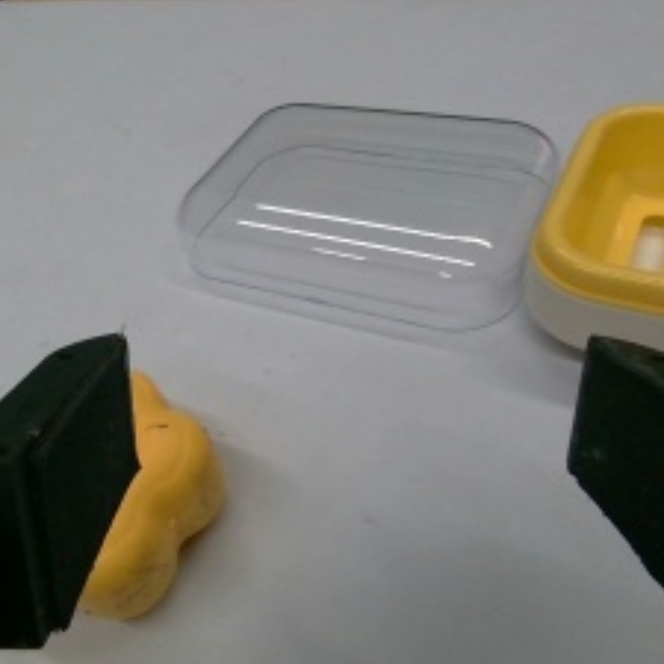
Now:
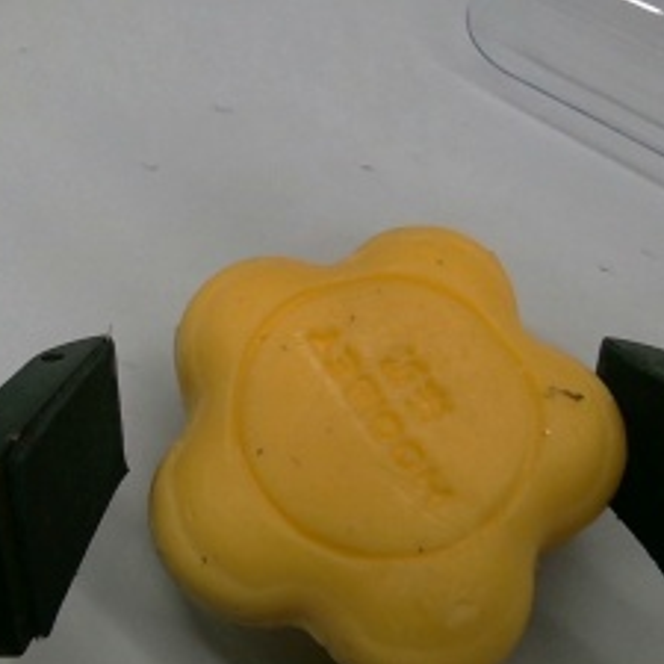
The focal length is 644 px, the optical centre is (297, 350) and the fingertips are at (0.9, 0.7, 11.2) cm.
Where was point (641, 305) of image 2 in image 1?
[288, 385]
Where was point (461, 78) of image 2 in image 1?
[184, 289]
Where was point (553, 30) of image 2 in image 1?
[240, 248]
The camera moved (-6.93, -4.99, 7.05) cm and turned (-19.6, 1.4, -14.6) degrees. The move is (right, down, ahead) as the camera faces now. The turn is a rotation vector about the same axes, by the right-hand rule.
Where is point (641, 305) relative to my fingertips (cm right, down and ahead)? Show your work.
In image 1: (288, 385)
Lens distortion: small
With the camera's turn undone = (288, 385) rotated by (19.6, -1.4, 14.6) degrees = (292, 156)
Parallax in x = 292 − 641 = -349 px
Pixels from centre = 292 − 297 = -5 px
Depth = (focal length × move right − pixels from centre × move ahead) ÷ parallax = (644 × (-6.93) − (-5) × 7.05) ÷ (-349) = (-4462.92 − (-35.25)) ÷ (-349) = -4427.67 ÷ (-349) = 12.7 cm
Right of the camera = (x − centre x) × depth ÷ focal length = (641 − 297) × 12.7 ÷ 644 = 6.8 cm
Down from the camera = (y − centre y) × depth ÷ focal length = (305 − 350) × 12.7 ÷ 644 = -0.9 cm
From the fingertips = (right, down, depth) − fingertips = (6.8, -0.9, 12.7) − (0.9, 0.7, 11.2) = (5.9, -1.6, 1.5) cm
Would the fingertips close on that exact spot? no
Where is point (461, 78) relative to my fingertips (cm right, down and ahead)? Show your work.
In image 1: (184, 289)
Lens distortion: small
With the camera's turn undone = (184, 289) rotated by (19.6, -1.4, 14.6) degrees = (206, 18)
Parallax in x = 206 − 461 = -255 px
Pixels from centre = 206 − 297 = -91 px
Depth = (focal length × move right − pixels from centre × move ahead) ÷ parallax = (644 × (-6.93) − (-91) × 7.05) ÷ (-255) = (-4462.92 − (-641.55)) ÷ (-255) = -3821.37 ÷ (-255) = 15.0 cm
Right of the camera = (x − centre x) × depth ÷ focal length = (461 − 297) × 15.0 ÷ 644 = 3.8 cm
Down from the camera = (y − centre y) × depth ÷ focal length = (78 − 350) × 15.0 ÷ 644 = -6.3 cm
From the fingertips = (right, down, depth) − fingertips = (3.8, -6.3, 15.0) − (0.9, 0.7, 11.2) = (2.9, -7.0, 3.8) cm
Would the fingertips close on that exact spot? no
